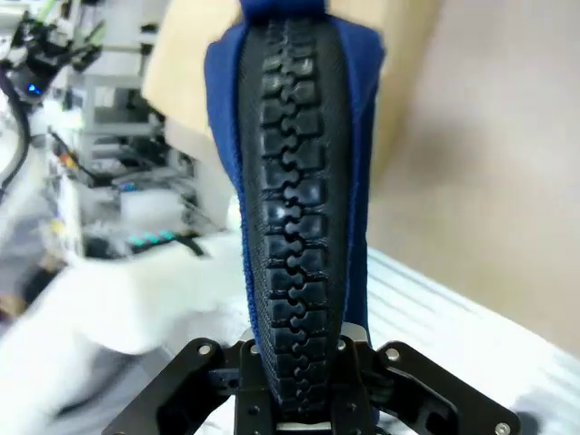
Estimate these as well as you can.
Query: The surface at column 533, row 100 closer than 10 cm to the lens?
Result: no
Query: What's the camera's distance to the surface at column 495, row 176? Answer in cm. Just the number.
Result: 25.8
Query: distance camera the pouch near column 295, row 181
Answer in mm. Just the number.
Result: 69
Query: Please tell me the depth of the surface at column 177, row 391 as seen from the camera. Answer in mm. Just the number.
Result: 88
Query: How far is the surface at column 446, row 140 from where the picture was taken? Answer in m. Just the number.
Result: 0.284
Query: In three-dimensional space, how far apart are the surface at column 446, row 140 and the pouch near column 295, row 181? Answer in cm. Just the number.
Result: 26.8
